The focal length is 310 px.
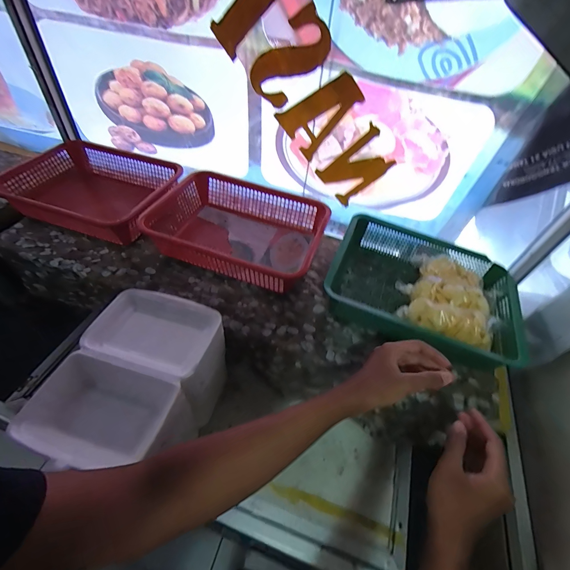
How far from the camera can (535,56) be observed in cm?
56.1

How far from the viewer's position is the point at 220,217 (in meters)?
0.744

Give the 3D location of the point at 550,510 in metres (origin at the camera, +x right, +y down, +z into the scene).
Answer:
(0.404, 0.343, 0.466)

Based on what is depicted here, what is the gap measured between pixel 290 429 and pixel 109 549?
7.57 inches

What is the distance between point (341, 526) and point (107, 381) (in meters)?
0.485

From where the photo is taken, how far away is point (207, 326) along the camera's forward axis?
523mm

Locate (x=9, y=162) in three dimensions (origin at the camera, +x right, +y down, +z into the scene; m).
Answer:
(-0.752, -0.334, 0.835)

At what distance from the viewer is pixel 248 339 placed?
0.568 meters

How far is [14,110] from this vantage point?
969 mm

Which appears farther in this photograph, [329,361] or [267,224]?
[267,224]

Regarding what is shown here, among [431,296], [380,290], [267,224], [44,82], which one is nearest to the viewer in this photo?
[431,296]

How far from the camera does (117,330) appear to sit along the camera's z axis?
504 millimetres

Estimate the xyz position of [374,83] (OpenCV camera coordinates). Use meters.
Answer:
(0.194, -0.438, 0.665)

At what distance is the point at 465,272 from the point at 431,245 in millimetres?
90

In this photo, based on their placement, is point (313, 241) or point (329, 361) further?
point (313, 241)

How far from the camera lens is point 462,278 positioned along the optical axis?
0.648 metres

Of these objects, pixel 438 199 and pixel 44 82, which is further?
pixel 44 82

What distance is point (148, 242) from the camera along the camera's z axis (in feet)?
2.195

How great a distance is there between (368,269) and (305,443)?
1.388 ft

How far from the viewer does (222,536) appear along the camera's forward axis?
1150 mm

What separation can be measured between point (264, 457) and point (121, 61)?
109.8cm

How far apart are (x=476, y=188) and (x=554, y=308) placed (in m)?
0.388

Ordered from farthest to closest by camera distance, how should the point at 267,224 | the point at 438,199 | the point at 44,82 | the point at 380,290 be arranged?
the point at 44,82 > the point at 438,199 > the point at 267,224 > the point at 380,290
